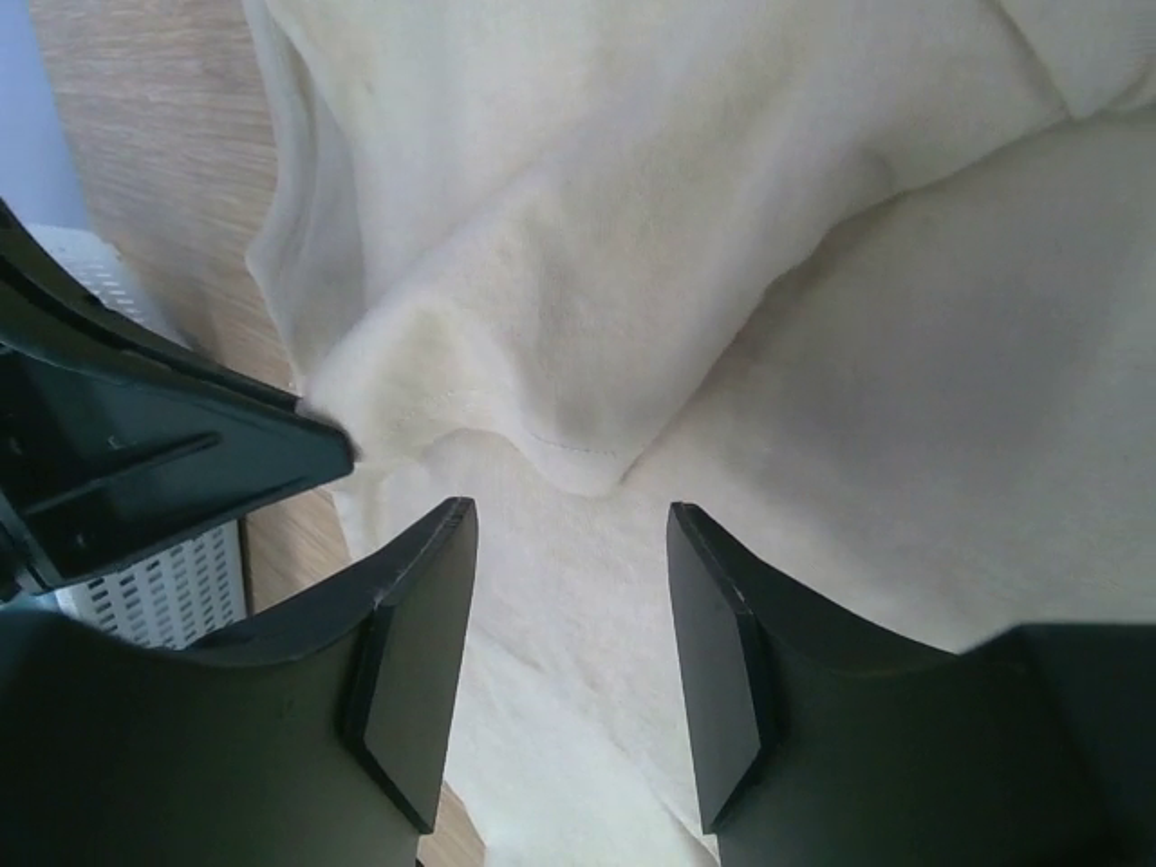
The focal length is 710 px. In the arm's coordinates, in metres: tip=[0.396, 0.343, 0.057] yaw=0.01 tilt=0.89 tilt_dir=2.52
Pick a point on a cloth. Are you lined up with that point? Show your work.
Cloth: at (539, 212)
Going straight down, the gripper lands at: (671, 467)
Offset right in the image ≈ -0.024 m
Offset up in the image ≈ 0.058 m
Image right, in the arm's axes = (cos(yaw), sin(yaw)) = (cos(0.01), sin(0.01)) = (1.000, 0.010)
Image up, in the arm's axes = (-sin(yaw), cos(yaw)) = (-0.010, 1.000)
Move = offset right × image right + offset up × image up = -0.024 × (1.000, 0.010) + 0.058 × (-0.010, 1.000) = (-0.025, 0.058) m
Target = tip + move = (0.396, 0.343) + (-0.025, 0.058) = (0.371, 0.401) m
Distance to move = √((-0.025)² + 0.058²) = 0.063 m
Lined up (within 0.02 m)? 0.063 ≥ 0.02, so no
